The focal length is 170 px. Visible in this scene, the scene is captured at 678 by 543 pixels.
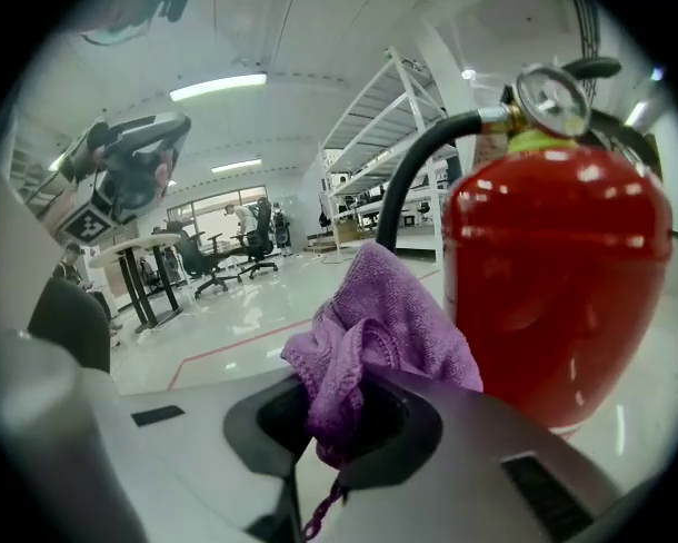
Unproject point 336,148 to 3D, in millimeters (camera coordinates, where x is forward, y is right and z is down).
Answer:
(2530, -51, -2113)

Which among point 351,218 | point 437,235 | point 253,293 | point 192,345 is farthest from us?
point 351,218

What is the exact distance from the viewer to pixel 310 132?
10.812ft

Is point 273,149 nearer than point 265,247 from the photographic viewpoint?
No

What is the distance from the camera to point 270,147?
3504 millimetres

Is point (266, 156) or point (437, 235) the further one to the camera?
point (266, 156)

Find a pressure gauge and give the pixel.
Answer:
(550, 99)

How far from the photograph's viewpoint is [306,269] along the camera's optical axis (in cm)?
207.2

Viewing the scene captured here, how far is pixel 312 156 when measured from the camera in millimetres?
4470

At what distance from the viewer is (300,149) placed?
3.976 meters

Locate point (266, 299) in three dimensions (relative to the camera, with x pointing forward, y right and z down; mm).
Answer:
(1220, -560, 216)

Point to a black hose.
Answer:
(406, 167)

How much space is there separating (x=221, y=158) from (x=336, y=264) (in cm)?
411.6

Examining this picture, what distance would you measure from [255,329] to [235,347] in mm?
153

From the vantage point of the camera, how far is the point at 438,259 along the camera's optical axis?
1.201m

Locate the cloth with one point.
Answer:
(377, 324)

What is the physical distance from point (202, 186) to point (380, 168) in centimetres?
568.6

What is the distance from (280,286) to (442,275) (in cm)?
135.8

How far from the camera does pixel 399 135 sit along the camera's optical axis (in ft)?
5.305

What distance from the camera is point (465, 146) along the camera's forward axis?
102.7 centimetres
